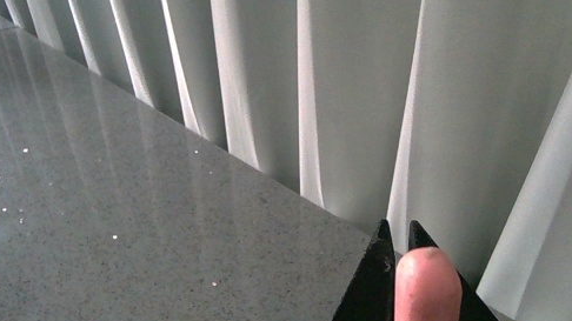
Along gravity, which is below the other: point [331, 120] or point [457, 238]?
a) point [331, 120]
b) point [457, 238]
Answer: b)
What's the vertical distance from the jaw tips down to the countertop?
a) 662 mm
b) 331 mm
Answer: b)
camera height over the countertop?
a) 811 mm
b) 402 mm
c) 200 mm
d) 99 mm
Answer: b)
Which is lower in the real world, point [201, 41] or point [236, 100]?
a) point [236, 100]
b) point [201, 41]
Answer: a)
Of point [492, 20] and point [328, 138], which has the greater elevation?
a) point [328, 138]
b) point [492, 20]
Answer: b)
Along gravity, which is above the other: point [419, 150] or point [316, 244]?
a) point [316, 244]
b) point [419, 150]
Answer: b)
